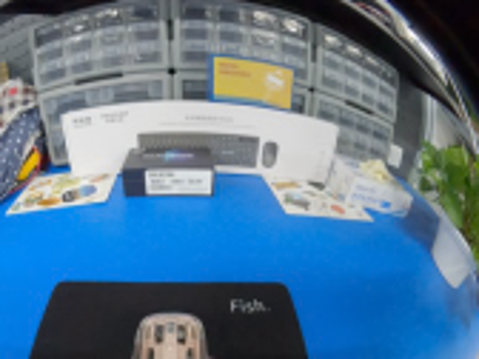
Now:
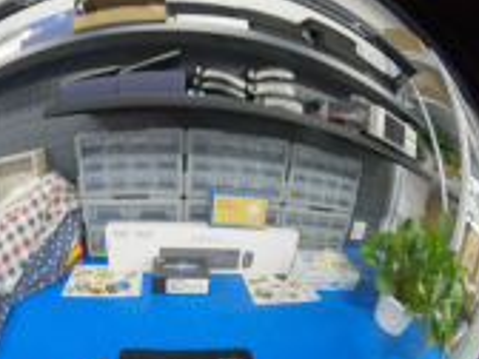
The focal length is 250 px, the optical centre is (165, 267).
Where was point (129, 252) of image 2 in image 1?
[96, 145]
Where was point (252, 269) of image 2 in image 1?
[276, 169]
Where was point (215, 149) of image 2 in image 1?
[210, 15]
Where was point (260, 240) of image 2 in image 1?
[287, 128]
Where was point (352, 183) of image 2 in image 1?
[390, 88]
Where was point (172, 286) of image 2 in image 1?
[154, 182]
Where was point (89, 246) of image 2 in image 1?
[51, 153]
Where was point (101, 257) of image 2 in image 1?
[65, 164]
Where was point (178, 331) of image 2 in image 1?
[158, 251]
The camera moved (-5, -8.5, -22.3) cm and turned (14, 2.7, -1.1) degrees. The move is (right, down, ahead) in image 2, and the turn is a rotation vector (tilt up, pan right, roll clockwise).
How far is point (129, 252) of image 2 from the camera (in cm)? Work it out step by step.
Same point in image 1: (96, 145)
Lens distortion: too large to triangulate
Depth by eye ≈ 68.3 cm
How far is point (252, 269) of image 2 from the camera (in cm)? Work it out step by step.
Same point in image 1: (276, 169)
Lens distortion: too large to triangulate
Depth by eye ≈ 70.5 cm
